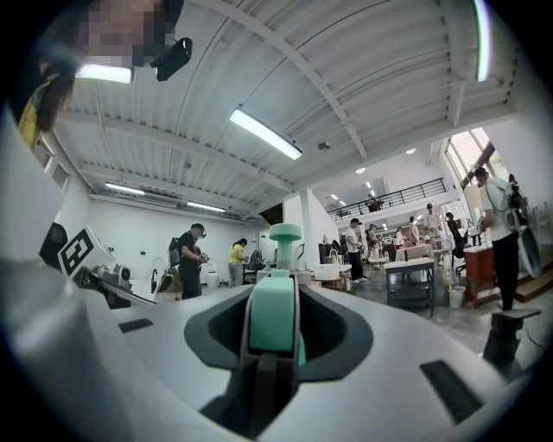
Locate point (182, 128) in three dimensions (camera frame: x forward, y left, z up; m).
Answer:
(1.522, 1.512, 1.452)

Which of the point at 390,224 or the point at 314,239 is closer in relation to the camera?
the point at 314,239

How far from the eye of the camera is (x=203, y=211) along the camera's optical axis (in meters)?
4.632

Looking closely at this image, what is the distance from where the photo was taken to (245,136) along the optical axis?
1.931 m

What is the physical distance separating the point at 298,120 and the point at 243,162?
4.526 ft

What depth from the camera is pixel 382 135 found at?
174.7cm

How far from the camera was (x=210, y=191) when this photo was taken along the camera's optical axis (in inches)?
141.82

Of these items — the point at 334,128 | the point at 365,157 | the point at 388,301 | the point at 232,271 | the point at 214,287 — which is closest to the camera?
the point at 388,301

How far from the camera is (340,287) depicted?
1882mm

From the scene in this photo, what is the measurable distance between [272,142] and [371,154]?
6.278 feet

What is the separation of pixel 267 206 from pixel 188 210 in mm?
3038

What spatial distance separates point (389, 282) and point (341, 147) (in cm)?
246.8

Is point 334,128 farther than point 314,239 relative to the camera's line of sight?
No

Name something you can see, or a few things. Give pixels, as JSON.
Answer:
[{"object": "round teal nozzle cap", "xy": [285, 234]}]

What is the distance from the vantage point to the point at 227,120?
1.578m

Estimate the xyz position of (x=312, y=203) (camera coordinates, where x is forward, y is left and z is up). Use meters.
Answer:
(3.112, -0.819, 0.412)

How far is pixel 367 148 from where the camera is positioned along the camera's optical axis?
6.881 ft

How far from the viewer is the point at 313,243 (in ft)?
9.074
